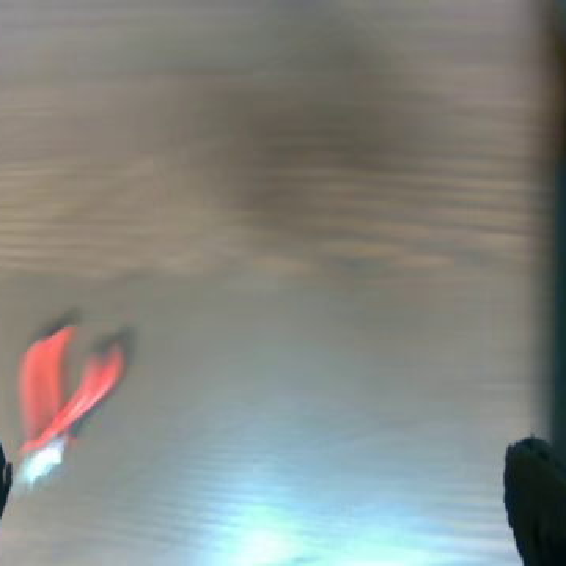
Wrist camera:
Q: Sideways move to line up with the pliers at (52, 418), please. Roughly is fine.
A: 0.14 m left.
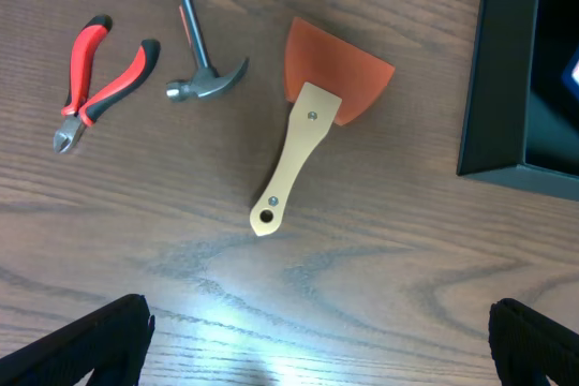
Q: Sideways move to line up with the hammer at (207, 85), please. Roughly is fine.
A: 0.09 m left.
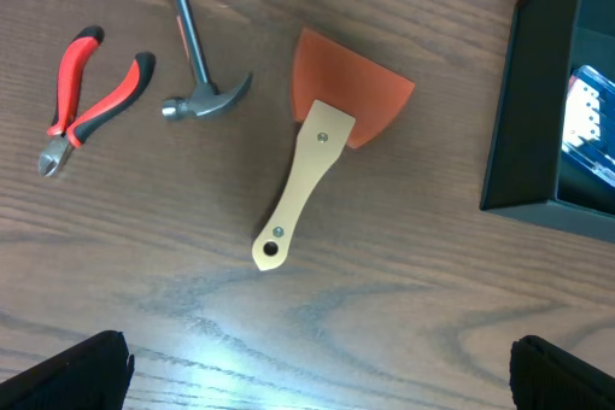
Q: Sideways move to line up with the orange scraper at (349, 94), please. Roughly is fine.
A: 0.02 m right.
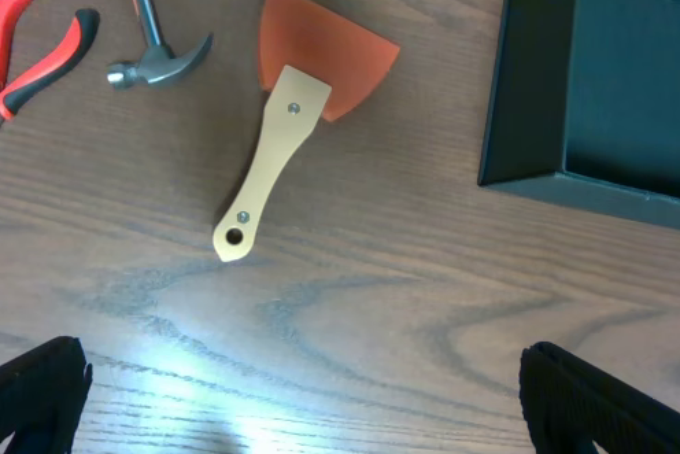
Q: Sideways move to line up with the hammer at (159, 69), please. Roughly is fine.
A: 0.09 m left.
